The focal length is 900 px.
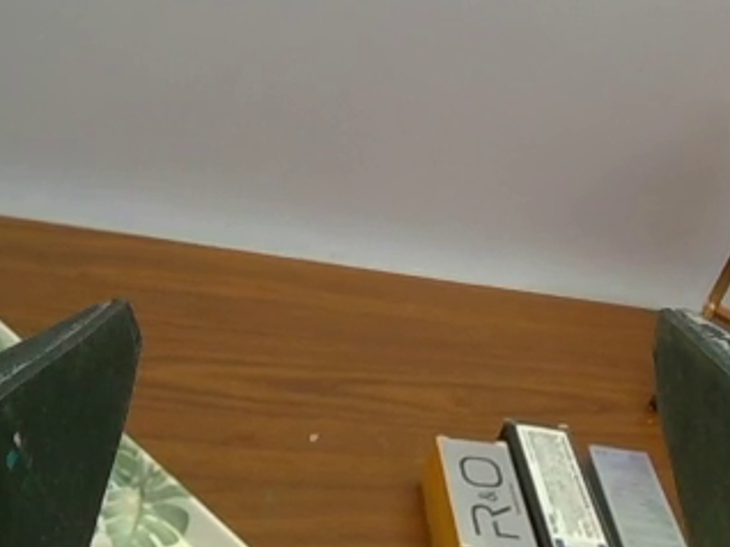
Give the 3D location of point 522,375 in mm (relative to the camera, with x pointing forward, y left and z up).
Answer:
(705, -124, -79)

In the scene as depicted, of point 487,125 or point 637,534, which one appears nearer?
point 637,534

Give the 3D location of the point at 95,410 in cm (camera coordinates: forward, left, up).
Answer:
(13.7, 3.9, -2.0)

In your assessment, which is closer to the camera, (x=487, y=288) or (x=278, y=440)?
(x=278, y=440)

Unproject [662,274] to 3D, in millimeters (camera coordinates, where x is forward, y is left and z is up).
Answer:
(869, -294, -1)

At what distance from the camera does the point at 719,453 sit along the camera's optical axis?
11.4 centimetres

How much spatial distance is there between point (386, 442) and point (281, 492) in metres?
0.087

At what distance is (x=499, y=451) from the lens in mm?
564

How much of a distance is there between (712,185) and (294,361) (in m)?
0.435

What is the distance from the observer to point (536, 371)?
71.5 cm

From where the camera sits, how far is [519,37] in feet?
2.318

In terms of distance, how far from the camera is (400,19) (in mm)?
688

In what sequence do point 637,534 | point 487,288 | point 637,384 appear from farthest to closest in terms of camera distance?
point 487,288 > point 637,384 > point 637,534

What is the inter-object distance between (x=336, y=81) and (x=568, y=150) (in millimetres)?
216

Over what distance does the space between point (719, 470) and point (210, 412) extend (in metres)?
0.499

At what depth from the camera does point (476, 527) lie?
0.508 meters

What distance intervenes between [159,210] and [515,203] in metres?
0.308

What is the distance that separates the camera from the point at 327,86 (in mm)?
713

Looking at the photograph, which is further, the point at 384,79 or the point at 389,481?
the point at 384,79

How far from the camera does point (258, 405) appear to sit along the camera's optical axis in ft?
1.986

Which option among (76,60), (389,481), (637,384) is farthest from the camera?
(637,384)

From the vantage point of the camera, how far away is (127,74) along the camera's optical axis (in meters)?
0.691

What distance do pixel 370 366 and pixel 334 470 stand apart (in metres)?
0.112
